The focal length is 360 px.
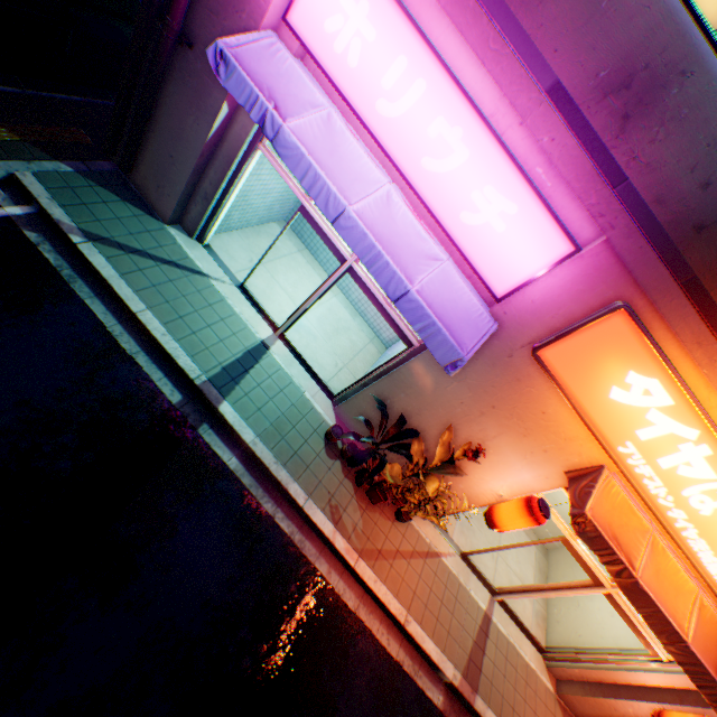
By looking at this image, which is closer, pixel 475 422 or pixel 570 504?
pixel 570 504

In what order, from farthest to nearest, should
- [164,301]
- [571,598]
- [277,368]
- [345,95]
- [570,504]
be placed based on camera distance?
[571,598] → [277,368] → [164,301] → [570,504] → [345,95]

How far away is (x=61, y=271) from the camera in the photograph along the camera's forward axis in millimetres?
5441

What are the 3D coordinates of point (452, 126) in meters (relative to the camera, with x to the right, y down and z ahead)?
(1.12, -2.77, 4.27)

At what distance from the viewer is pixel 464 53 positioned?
429 centimetres

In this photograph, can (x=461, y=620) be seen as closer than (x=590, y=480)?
No

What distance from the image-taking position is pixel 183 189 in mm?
6363

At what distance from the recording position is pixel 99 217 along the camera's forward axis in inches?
238

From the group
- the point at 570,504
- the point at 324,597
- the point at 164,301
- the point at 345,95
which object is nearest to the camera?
the point at 345,95

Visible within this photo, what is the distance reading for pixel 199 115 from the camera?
5.59 m

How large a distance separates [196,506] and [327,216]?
4.47 metres

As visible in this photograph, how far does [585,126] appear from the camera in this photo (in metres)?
3.70

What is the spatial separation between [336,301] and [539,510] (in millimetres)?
6432

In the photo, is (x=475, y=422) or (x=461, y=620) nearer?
(x=475, y=422)

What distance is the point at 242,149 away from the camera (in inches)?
230

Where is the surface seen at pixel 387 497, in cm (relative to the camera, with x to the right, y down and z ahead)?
(55, 269, 691)

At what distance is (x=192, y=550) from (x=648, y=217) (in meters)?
6.80

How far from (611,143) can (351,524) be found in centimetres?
651

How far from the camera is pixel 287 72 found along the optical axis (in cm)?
482

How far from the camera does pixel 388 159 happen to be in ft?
15.6

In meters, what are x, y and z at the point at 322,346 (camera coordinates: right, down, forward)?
(-0.84, -0.27, 8.23)

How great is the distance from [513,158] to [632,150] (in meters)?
1.13

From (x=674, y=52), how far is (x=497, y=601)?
31.3 ft
